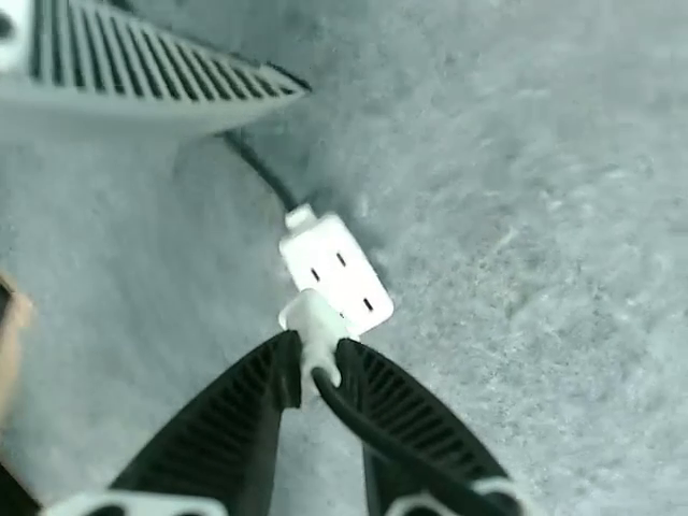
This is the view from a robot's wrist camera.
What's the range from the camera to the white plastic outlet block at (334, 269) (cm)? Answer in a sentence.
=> That's 20.1 cm.
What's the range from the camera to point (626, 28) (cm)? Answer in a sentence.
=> That's 21.9 cm.
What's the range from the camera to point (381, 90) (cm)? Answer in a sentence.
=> That's 21.0 cm.
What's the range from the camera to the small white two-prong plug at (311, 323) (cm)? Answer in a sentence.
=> That's 13.5 cm.
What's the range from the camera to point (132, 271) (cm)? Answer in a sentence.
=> That's 20.5 cm.
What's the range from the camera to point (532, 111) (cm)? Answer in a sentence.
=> That's 21.5 cm.
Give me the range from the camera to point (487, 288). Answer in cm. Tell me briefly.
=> Roughly 21.8 cm.
